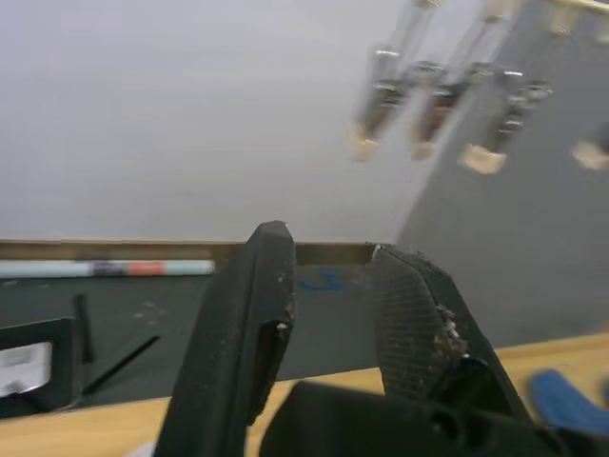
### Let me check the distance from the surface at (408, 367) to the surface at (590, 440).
Around 28 millimetres.

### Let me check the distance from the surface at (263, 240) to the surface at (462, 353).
Around 44 millimetres.

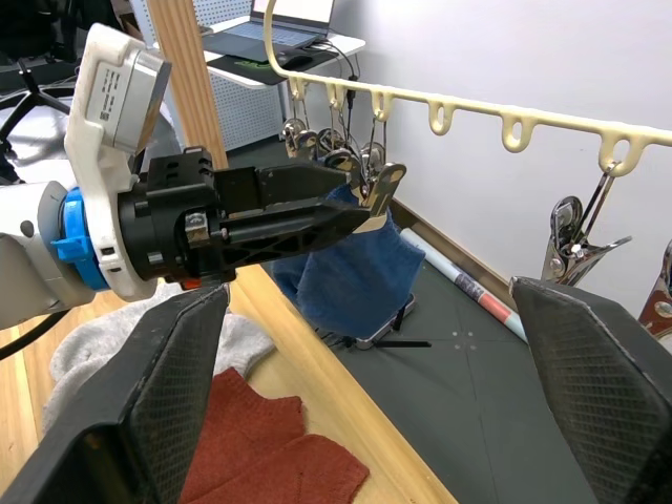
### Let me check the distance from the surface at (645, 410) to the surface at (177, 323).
Around 78 millimetres.

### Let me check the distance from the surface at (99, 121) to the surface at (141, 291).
Around 79 millimetres.

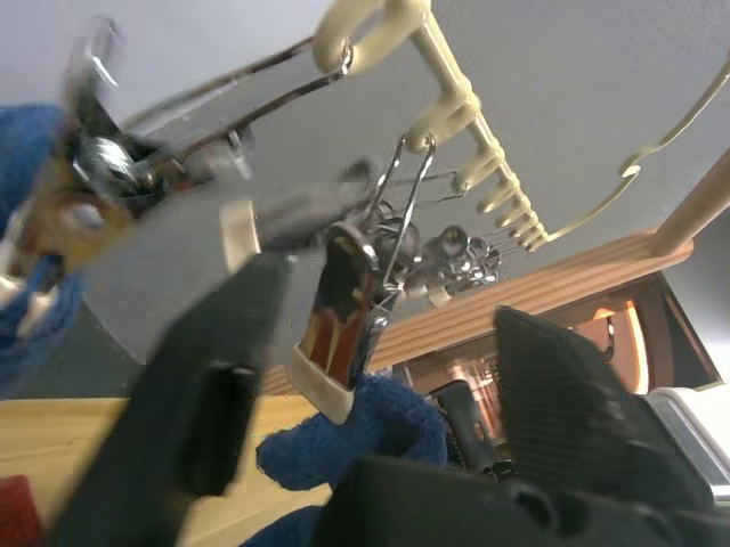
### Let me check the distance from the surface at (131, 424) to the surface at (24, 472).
Around 269 millimetres.

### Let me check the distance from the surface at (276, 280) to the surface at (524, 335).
Around 53 millimetres.

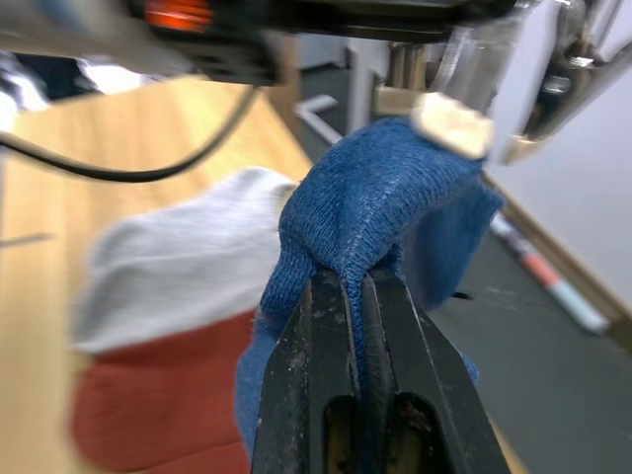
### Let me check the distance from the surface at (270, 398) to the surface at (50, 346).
Around 308 millimetres.

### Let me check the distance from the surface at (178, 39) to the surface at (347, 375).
Around 103 millimetres.

